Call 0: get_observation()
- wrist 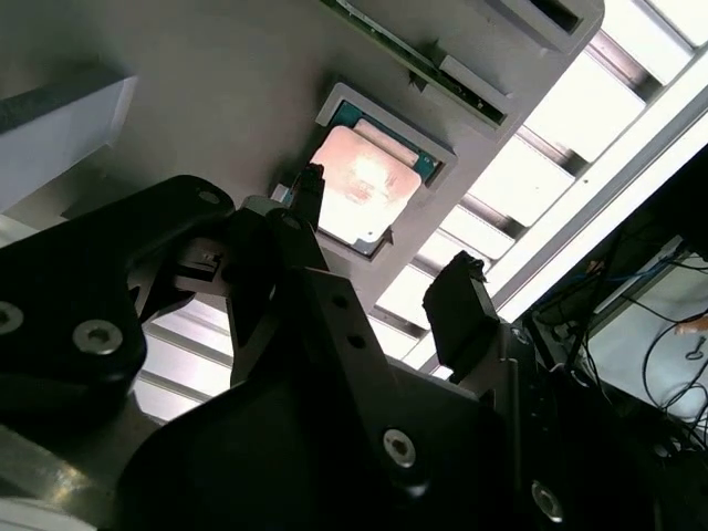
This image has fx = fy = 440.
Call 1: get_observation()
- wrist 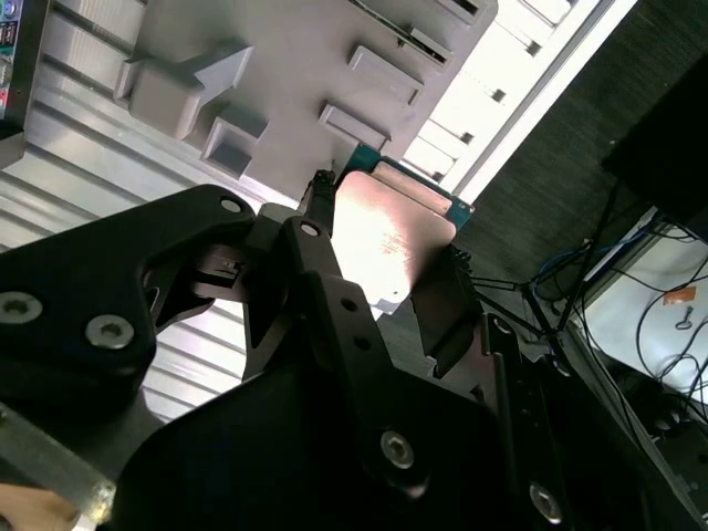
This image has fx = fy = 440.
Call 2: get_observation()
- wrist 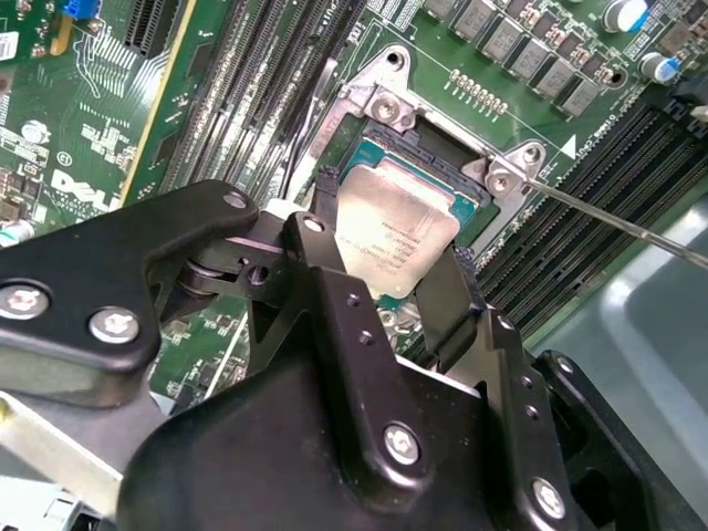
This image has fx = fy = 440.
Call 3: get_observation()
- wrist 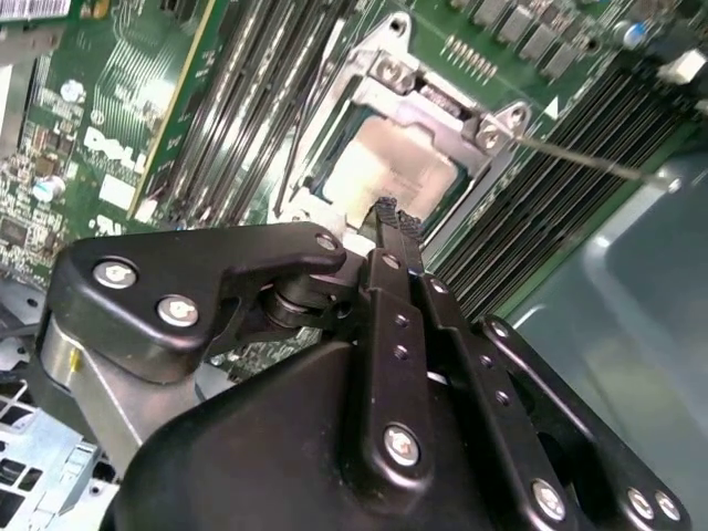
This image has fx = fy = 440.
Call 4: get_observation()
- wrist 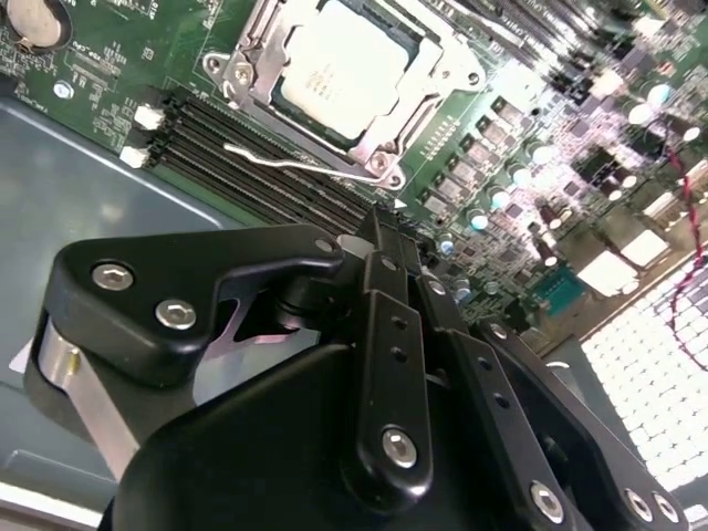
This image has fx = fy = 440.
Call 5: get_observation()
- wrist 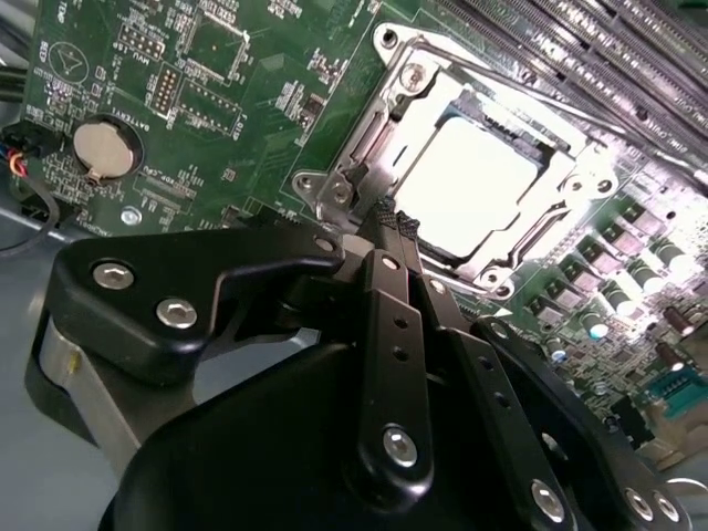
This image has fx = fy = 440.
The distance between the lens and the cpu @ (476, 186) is 6 inches.
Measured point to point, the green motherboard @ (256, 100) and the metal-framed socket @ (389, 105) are 2 inches apart.
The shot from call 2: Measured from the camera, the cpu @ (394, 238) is 6 inches away.
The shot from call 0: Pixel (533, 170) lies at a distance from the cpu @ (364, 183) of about 3 inches.
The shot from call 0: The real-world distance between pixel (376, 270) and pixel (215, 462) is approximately 7 inches.
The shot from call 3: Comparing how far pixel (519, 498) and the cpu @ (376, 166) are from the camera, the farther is the cpu @ (376, 166).
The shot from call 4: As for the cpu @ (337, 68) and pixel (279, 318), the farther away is the cpu @ (337, 68).
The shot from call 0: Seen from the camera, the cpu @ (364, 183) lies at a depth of 7 inches.
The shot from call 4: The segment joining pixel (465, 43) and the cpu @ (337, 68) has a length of 2 inches.
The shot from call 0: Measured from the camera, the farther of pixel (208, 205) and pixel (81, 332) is pixel (208, 205).
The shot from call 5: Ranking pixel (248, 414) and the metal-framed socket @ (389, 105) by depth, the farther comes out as the metal-framed socket @ (389, 105).
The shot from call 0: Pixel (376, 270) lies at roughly 9 inches from the camera.
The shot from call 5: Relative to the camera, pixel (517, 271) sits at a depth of 7 inches.
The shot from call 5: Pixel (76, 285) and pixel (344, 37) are 4 inches apart.
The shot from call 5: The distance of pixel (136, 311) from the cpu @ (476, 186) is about 5 inches.
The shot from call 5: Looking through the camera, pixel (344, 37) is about 5 inches away.
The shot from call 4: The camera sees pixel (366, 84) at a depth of 7 inches.
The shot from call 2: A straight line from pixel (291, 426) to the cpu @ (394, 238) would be 4 inches long.
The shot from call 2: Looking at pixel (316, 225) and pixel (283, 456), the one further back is pixel (316, 225).
